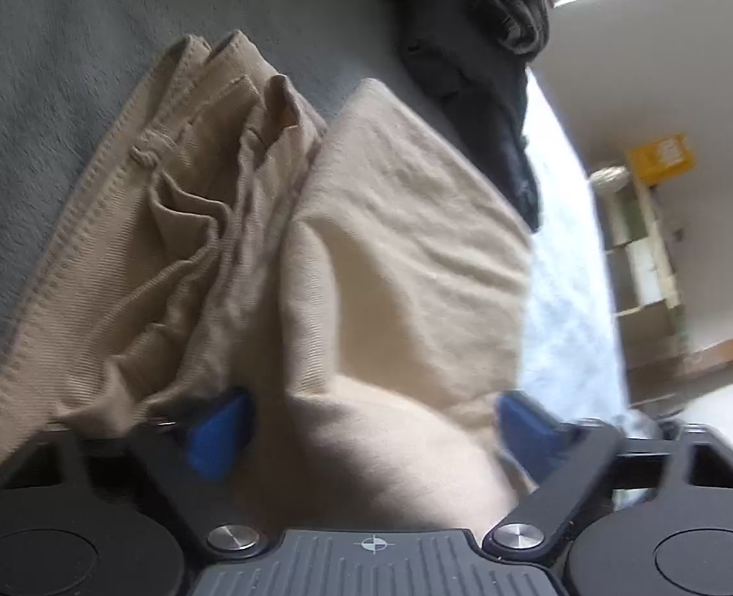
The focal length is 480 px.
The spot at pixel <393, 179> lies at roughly 7.3 inches from the camera.
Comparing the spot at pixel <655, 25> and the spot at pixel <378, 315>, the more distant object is the spot at pixel <655, 25>.
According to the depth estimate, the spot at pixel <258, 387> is 4.9 inches from the camera.
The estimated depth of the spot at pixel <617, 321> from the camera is 64.2 inches.
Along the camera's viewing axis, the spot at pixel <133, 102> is 6.1 inches out.
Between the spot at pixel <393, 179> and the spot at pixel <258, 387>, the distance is 4.0 inches.
